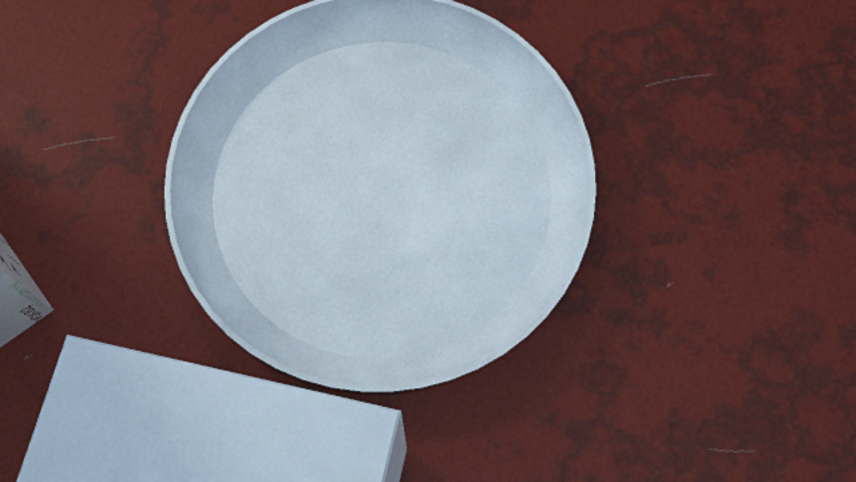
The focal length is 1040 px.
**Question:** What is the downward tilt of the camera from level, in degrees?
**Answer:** around 71°

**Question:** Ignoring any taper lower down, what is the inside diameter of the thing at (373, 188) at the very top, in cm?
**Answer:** around 16cm

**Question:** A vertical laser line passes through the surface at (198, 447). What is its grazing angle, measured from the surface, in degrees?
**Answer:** around 90°

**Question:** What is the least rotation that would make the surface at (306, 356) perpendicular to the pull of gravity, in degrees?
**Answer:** around 41°

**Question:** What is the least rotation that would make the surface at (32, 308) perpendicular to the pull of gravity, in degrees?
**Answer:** around 90°

